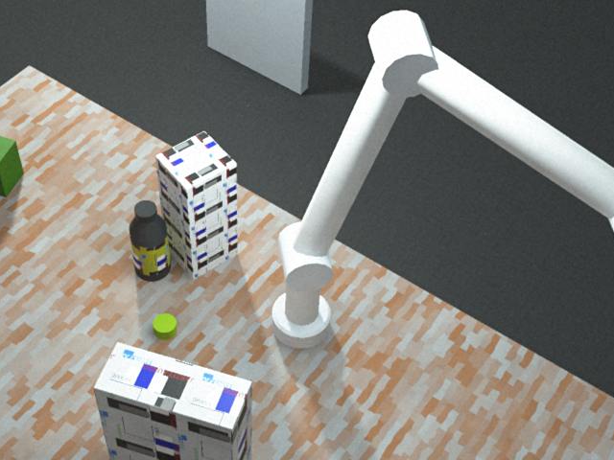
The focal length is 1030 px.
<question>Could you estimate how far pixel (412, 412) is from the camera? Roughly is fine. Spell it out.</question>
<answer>One hundred thirty-six centimetres.</answer>
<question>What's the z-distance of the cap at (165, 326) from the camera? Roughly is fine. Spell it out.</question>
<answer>One hundred forty-one centimetres.</answer>
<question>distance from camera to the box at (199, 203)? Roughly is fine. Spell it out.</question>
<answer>One hundred thirty-six centimetres.</answer>
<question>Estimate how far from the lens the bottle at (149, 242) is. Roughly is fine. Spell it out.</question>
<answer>One hundred forty-one centimetres.</answer>
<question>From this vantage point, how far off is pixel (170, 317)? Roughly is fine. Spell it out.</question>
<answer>One hundred forty-one centimetres.</answer>
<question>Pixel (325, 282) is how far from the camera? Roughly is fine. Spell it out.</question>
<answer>One hundred thirty-one centimetres.</answer>
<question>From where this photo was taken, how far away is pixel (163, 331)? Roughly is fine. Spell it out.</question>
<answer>One hundred forty centimetres.</answer>
